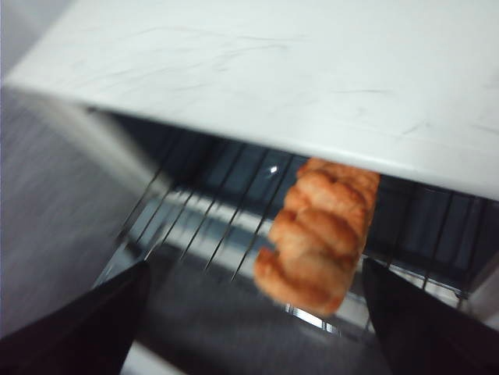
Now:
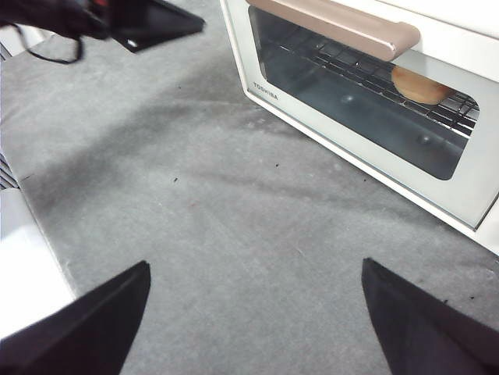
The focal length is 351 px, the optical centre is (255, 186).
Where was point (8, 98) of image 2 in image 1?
out of view
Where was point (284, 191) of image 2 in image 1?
[240, 318]
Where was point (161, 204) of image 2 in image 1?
out of view
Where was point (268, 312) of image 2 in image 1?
out of view
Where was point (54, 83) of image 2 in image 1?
out of view
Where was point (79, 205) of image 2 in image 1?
out of view
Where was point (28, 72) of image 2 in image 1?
out of view
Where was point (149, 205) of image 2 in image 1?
out of view
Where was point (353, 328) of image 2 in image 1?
out of view
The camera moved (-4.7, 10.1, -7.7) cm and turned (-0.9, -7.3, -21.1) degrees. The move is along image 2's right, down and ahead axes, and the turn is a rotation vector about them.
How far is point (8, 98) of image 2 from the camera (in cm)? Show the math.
Same point in image 1: out of view, so can't triangulate
Depth by eye ≈ 60.7 cm
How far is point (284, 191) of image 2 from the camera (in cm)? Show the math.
Same point in image 1: (240, 318)
Lens distortion: small
Corrected for the turn = (240, 318) rotated by (0.9, 7.3, 21.1) degrees = (239, 305)
Parallax in y = 305 − 191 = 114 px
Pixels from centre = 305 − 186 = 119 px
Depth = (focal length × move down − pixels from centre × move ahead) ÷ parallax = (351 × 10.1 − 119 × (-7.7)) ÷ 114 = (3545.1 − (-916.3)) ÷ 114 = 4461.4 ÷ 114 = 39.1 cm
